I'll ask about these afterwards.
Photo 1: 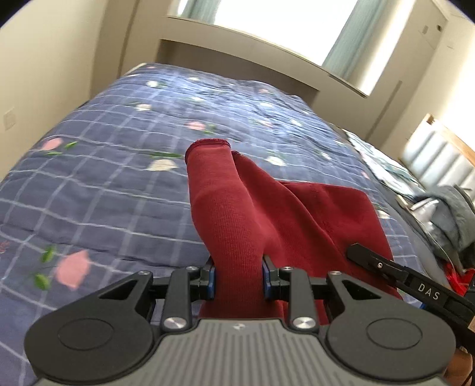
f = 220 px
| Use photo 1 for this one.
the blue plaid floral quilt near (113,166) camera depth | 0.326 meters |
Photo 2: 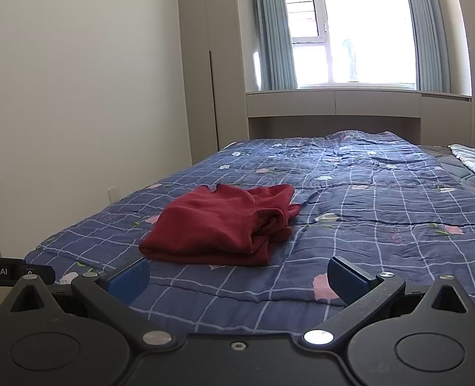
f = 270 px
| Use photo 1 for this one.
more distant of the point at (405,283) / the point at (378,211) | The point at (378,211) |
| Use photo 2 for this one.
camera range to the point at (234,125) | 2.174 meters |
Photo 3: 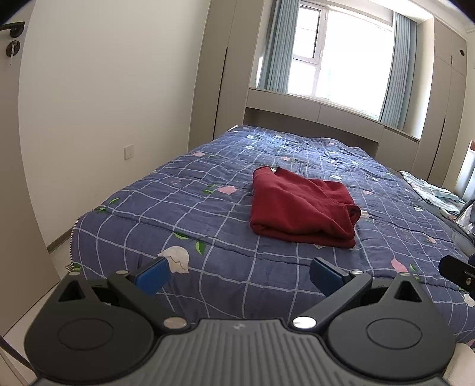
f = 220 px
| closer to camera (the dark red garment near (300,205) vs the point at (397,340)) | The point at (397,340) |
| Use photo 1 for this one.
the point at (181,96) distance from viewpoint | 0.665 meters |
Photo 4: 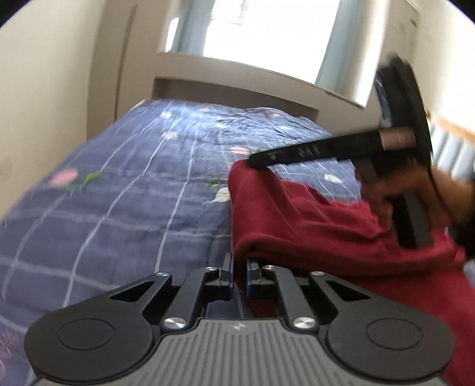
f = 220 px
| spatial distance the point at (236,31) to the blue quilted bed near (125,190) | 2.182 meters |
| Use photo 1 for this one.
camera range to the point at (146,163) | 0.363 meters |
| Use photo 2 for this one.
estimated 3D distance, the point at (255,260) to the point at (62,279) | 0.320 meters |
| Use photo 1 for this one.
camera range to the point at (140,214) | 0.286 meters |
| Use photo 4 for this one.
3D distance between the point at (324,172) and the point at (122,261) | 0.456 meters |
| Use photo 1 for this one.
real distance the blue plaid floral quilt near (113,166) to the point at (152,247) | 0.173 meters |
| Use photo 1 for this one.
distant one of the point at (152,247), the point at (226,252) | The point at (152,247) |
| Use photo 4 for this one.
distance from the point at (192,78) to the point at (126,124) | 1.169 meters |
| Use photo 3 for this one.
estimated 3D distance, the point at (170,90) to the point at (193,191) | 1.504 meters |
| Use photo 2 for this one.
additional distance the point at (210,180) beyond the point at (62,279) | 0.478 meters |
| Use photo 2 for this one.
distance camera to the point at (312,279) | 0.311 meters |
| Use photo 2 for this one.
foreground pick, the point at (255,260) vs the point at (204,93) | The point at (255,260) |
